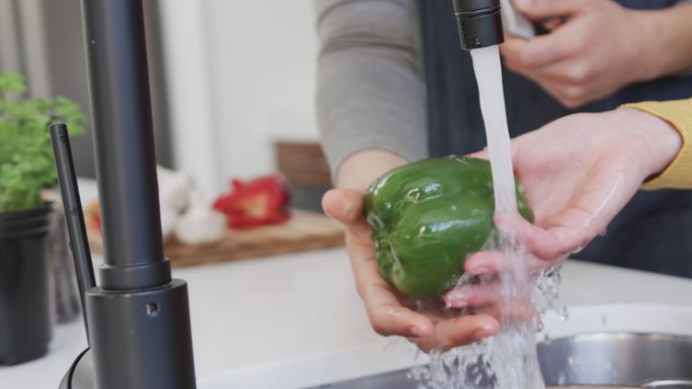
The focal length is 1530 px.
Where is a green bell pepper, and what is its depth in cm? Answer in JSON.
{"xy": [431, 222], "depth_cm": 93.5}
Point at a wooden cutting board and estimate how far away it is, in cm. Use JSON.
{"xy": [253, 240], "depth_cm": 147.3}
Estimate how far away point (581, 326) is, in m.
1.084
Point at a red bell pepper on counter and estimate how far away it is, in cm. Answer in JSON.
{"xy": [255, 201], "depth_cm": 167.3}
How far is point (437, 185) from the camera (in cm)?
95.1
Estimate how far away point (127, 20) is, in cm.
70.3
